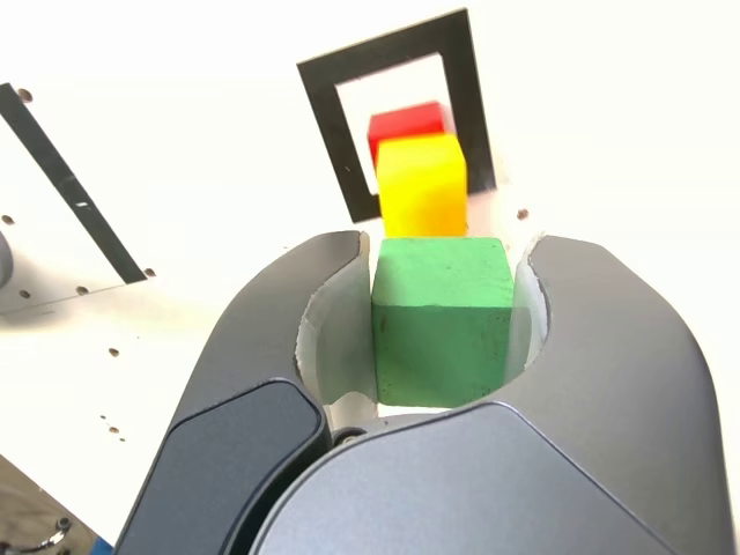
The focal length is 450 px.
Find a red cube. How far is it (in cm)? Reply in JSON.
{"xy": [424, 118], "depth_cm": 23.7}
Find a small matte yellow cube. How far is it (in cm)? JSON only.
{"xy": [422, 172], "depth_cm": 20.3}
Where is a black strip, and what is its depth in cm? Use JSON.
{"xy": [65, 184], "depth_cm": 30.5}
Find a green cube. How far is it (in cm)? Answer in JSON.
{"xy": [422, 323], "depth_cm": 11.3}
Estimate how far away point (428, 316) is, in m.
0.11
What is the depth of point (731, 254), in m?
0.30
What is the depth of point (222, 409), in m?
0.07
